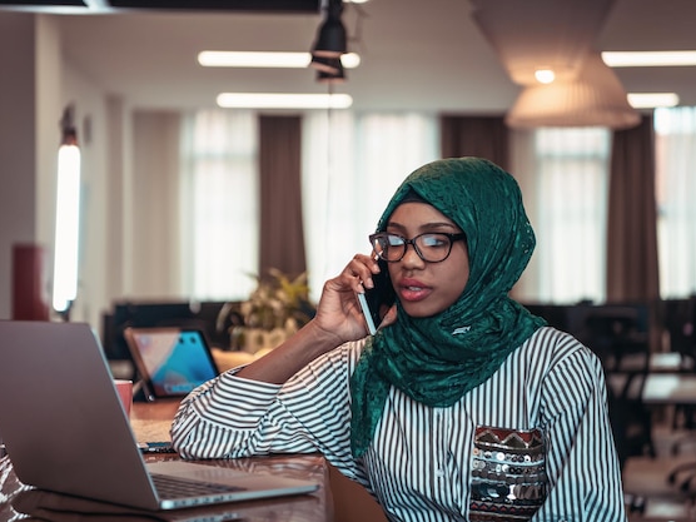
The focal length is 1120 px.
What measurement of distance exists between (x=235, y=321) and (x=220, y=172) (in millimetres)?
7201

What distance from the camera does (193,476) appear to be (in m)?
1.56

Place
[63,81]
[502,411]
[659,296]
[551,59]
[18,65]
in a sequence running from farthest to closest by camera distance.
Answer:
1. [659,296]
2. [63,81]
3. [18,65]
4. [551,59]
5. [502,411]

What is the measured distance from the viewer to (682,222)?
11746mm

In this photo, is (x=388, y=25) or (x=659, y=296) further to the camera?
(x=659, y=296)

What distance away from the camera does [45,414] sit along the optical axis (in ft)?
4.64

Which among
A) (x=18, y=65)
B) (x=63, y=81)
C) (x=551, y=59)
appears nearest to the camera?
(x=551, y=59)

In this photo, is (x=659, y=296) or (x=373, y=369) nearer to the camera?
(x=373, y=369)

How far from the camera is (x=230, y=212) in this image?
11918 mm

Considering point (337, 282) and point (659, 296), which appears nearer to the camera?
point (337, 282)

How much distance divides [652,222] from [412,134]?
266 cm

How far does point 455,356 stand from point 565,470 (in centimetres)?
24

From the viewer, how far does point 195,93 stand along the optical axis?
34.7ft

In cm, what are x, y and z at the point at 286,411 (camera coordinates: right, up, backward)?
(-11, -26, -192)

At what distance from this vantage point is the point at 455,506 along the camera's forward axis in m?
1.73

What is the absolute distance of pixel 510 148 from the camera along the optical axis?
38.9ft

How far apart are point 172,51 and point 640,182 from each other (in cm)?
542

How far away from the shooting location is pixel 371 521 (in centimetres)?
242

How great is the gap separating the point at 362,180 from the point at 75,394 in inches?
418

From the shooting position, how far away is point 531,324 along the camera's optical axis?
1.76 m

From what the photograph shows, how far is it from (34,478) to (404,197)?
717 millimetres

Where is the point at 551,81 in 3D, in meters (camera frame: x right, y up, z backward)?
(1.13, 0.99, -6.23)

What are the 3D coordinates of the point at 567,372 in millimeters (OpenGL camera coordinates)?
(329, -167, -1682)
